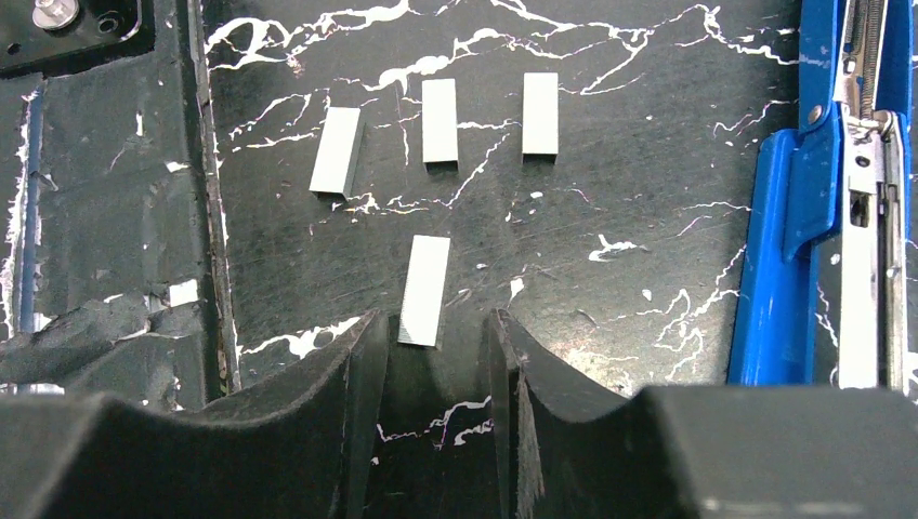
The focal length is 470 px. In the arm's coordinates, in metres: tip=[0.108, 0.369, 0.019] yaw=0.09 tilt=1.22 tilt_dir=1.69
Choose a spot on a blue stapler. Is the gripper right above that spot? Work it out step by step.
Blue stapler: pixel (830, 194)
Spot straight below the gripper: (436, 322)
Error right in the picture ≈ 0.114 m
Error up in the picture ≈ 0.027 m
Picture right, in the arm's axes = (cos(yaw), sin(yaw)) = (cos(0.09), sin(0.09)) = (0.996, 0.090)
Picture up, in the arm's axes = (-sin(yaw), cos(yaw)) = (-0.090, 0.996)
Move = error right × picture right + error up × picture up = 0.114 × (0.996, 0.090) + 0.027 × (-0.090, 0.996) = (0.111, 0.037) m
New position = tip + move = (0.108, 0.369) + (0.111, 0.037) = (0.219, 0.406) m
Length of the move = √(0.111² + 0.037²) = 0.117 m
Lined up (within 0.02 m)? 0.117 ≥ 0.02, so no
